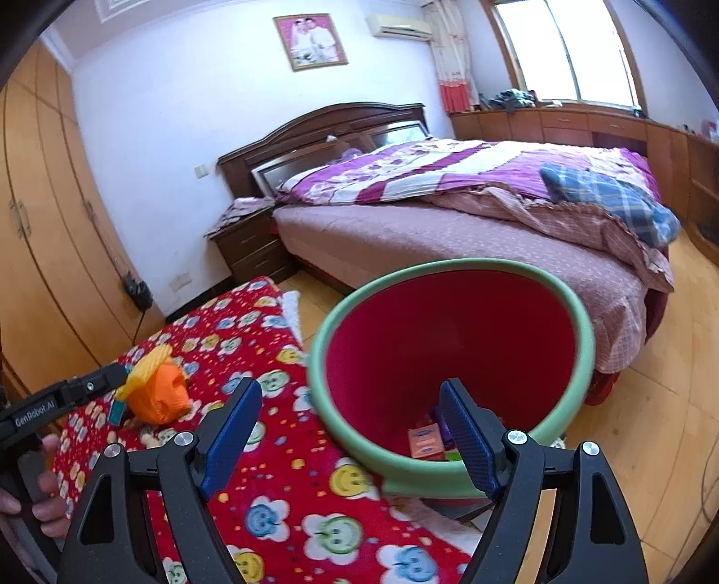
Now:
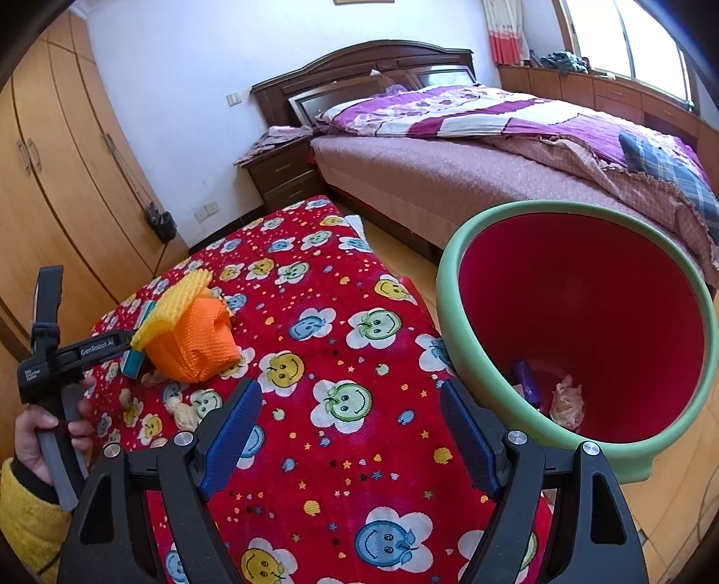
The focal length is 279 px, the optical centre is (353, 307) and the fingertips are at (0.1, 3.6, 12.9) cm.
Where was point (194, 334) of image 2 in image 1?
[159, 390]
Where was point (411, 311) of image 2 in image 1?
[298, 371]
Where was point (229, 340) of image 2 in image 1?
[183, 394]
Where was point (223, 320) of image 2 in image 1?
[179, 381]
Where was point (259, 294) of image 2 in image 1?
[207, 362]
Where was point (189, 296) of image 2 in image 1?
[156, 363]
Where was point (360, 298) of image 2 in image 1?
[267, 363]
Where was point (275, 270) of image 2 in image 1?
[219, 343]
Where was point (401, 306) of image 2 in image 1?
[292, 368]
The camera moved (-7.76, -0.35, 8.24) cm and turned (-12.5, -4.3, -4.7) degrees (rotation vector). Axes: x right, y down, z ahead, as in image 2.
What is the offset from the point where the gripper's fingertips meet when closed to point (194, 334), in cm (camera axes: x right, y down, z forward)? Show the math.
Match in image 1: (159, 390)
Lens distortion: too large to triangulate
Estimated depth ~ 19.4 cm
Right of the camera ~ -12.6 cm
Down from the camera ~ 2.1 cm
Offset = (right, down, depth) - fingertips = (-12.6, 2.1, 19.4) - (0.1, 3.6, 12.9) = (-12.7, -1.5, 6.5) cm
Between the fingers? no
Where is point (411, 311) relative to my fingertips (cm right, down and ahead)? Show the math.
Match in image 1: (298, 371)
Lens distortion: small
With the camera's turn undone = (298, 371) rotated by (12.5, 4.3, 4.7) degrees = (318, 305)
Shift in x = 318 - 411 = -93 px
Pixels from centre = 318 - 353 = -35 px
Depth = (focal length * move right - pixels from centre * move ahead) / shift = (279 * (-7.76) - (-35) * 8.24) / (-93) = (-2165.04 - (-288.4)) / (-93) = -1876.64 / (-93) = 20.2 cm
Right of the camera = (x - centre x) * depth / focal length = (411 - 353) * 20.2 / 279 = 4.2 cm
Down from the camera = (y - centre y) * depth / focal length = (311 - 307) * 20.2 / 279 = 0.3 cm
Offset = (right, down, depth) - fingertips = (4.2, 0.3, 20.2) - (0.1, 3.6, 12.9) = (4.1, -3.3, 7.3) cm
Between the fingers? no
